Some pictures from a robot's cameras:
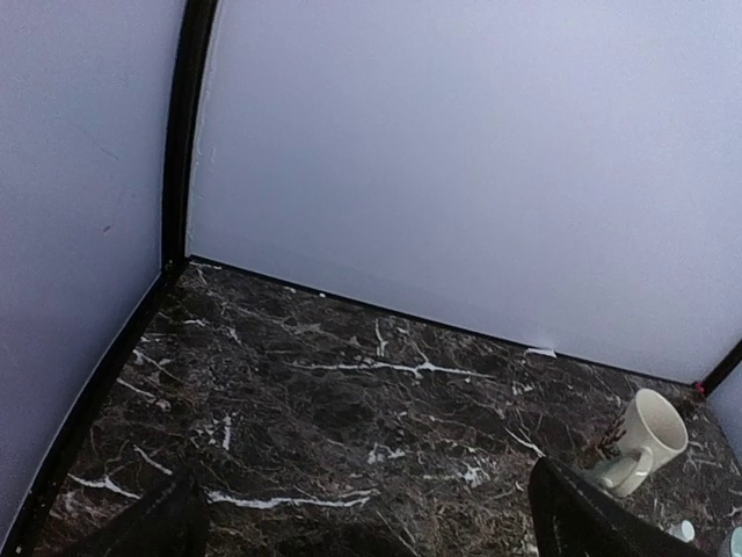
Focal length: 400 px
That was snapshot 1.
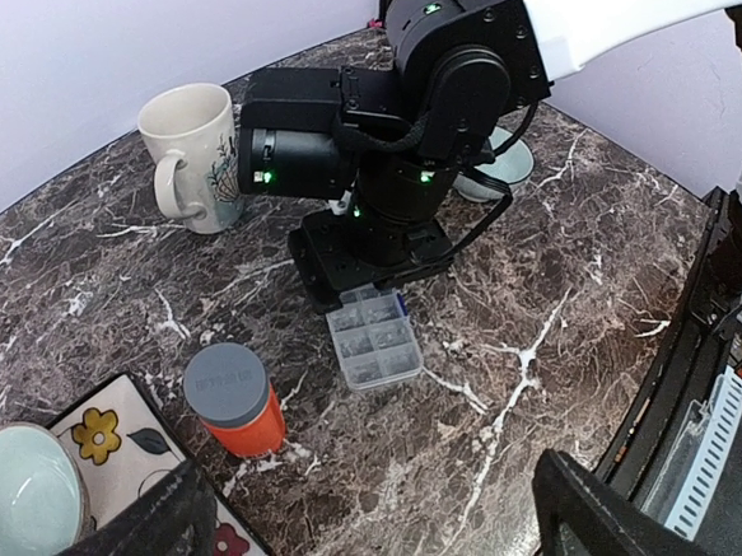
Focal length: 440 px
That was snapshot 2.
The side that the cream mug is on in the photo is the left.
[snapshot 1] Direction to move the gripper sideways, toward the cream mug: right.
